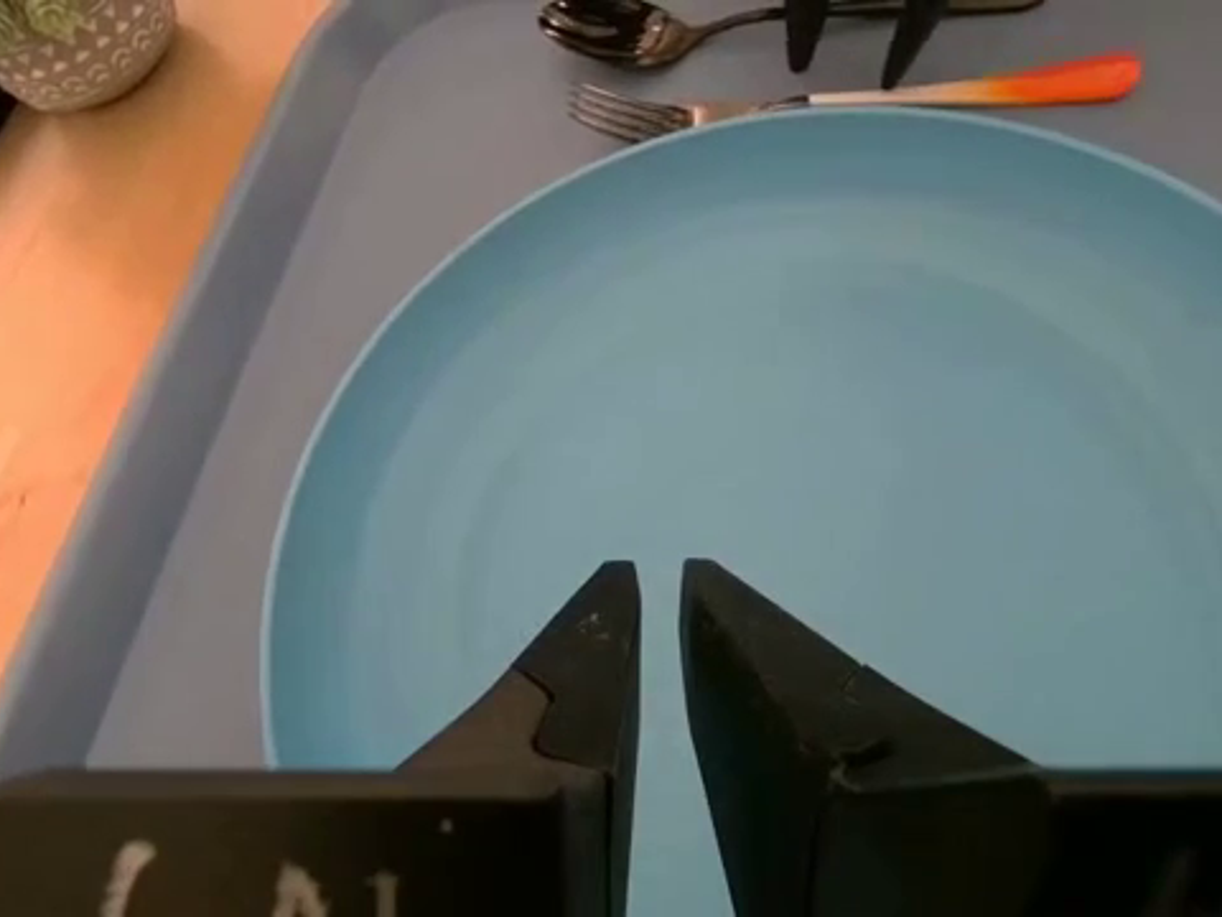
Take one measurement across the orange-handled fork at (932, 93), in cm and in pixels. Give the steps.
True span ≈ 17.6 cm
Edge pixels: (574, 115), (1136, 82)
Span in the image = sqrt((1136 - 574)^2 + (115 - 82)^2) = 563 px
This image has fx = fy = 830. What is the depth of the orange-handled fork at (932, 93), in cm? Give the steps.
Depth = focal length * true span / span in the image = 830 * 17.6 / 563 = 25.9 cm
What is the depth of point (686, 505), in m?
0.216
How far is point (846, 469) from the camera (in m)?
0.211
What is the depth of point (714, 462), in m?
0.220
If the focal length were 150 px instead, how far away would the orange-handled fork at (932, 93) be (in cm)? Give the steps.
Depth = focal length * true span / span in the image = 150 * 17.6 / 563 = 4.7 cm
